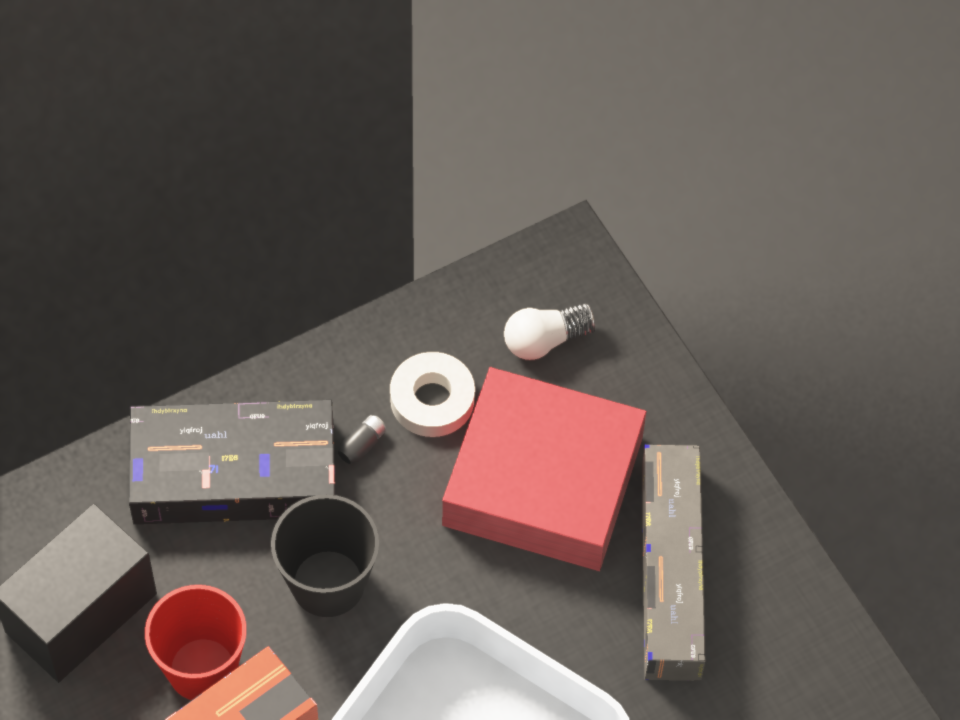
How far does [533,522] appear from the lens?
2.206 m

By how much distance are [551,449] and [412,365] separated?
149 millimetres

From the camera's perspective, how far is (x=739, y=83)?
3.408m

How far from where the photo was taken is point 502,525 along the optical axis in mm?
2220

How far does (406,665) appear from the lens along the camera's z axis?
2.192 metres

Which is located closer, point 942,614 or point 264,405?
point 264,405

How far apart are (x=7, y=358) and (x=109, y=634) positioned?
2.184 ft

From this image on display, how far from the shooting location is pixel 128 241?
2.740 m

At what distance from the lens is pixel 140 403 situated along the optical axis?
9.897ft

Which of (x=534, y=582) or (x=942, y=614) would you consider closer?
(x=534, y=582)

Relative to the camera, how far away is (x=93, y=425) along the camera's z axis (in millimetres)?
3002

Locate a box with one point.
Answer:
(543, 468)

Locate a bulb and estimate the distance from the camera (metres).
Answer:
(545, 329), 2.303 metres

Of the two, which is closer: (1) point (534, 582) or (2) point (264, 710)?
(2) point (264, 710)

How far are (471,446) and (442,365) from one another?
0.097 m

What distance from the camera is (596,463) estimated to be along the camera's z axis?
223.2 centimetres

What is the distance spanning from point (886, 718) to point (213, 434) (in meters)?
0.583

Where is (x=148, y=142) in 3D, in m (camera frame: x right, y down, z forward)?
(-0.313, -0.205, 2.619)

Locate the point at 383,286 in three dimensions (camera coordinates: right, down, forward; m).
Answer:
(-0.107, -0.082, 3.088)
